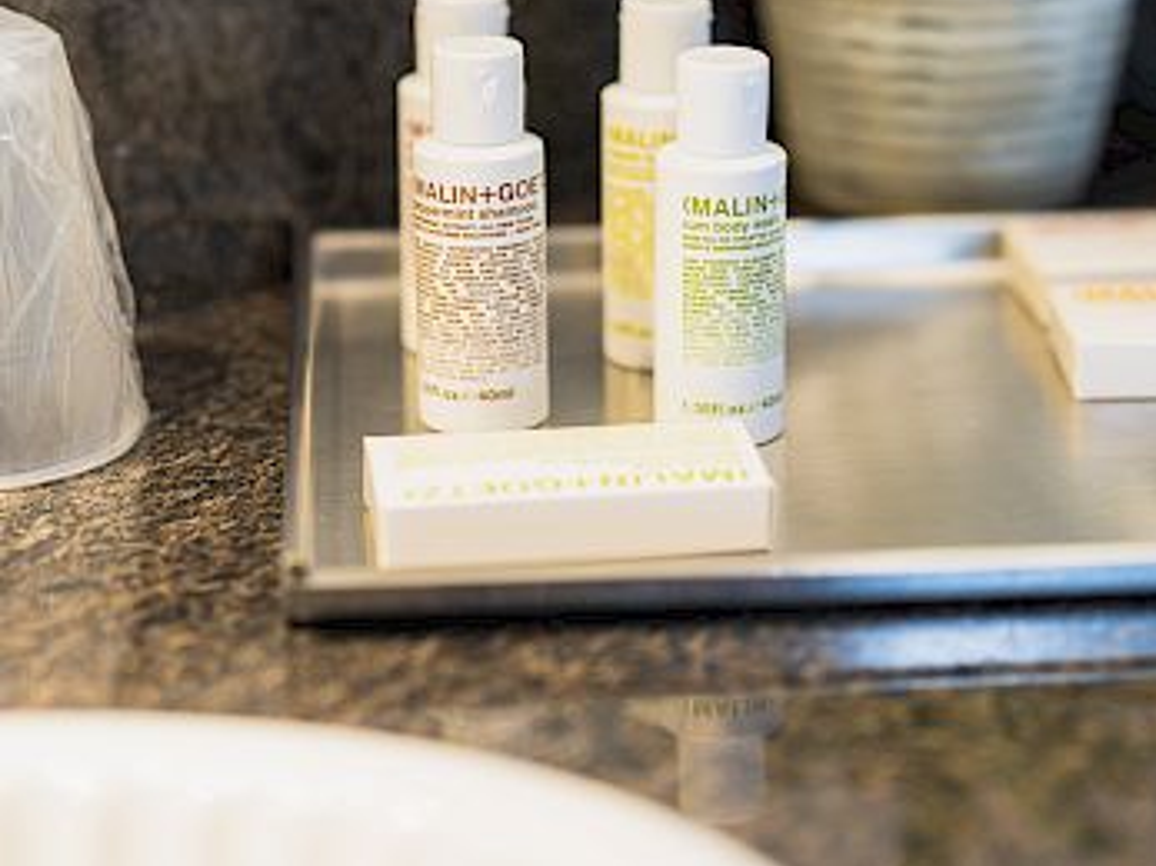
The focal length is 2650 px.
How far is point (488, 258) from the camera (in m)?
0.863
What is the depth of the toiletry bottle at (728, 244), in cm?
85.4
